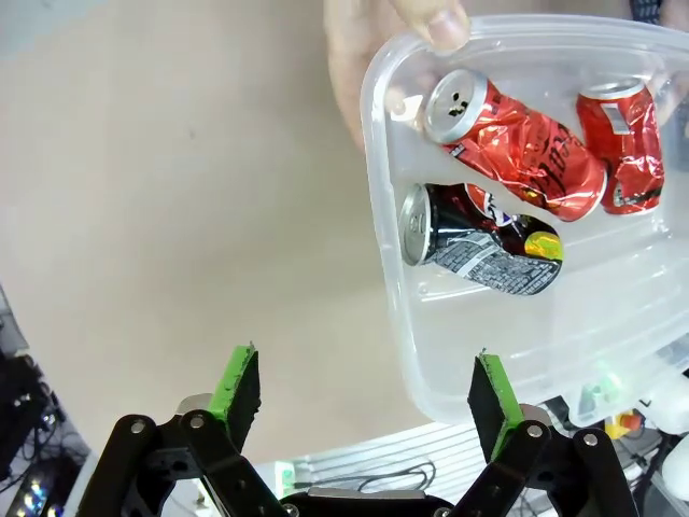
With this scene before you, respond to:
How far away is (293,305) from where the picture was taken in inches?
16.47

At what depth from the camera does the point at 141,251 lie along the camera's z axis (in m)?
0.378

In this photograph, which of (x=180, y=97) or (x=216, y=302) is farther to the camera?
(x=216, y=302)

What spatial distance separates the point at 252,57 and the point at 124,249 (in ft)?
0.782

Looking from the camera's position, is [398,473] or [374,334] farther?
[398,473]

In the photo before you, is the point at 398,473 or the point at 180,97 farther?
the point at 398,473

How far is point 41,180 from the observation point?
0.334 m

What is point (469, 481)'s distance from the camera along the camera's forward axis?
2.560 ft

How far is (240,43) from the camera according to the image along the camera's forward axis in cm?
32.5

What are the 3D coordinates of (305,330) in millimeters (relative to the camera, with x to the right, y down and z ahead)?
(-44, 74, 431)

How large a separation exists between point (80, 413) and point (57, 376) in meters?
0.064

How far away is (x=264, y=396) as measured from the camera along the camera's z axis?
1.490 feet

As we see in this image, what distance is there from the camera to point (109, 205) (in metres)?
0.357

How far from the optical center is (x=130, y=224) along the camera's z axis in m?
0.367

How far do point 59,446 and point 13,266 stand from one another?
1751 mm

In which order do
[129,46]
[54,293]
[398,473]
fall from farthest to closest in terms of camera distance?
[398,473], [54,293], [129,46]

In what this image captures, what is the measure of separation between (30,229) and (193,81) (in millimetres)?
259

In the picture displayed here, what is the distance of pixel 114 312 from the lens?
15.57 inches

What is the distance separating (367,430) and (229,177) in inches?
14.27

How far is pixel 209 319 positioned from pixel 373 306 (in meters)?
0.182

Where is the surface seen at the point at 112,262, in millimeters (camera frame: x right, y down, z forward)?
(-254, -2, 377)

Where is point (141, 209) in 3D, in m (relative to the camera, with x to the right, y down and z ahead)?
(-0.209, -0.056, 0.364)

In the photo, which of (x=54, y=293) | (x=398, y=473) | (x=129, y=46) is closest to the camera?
(x=129, y=46)
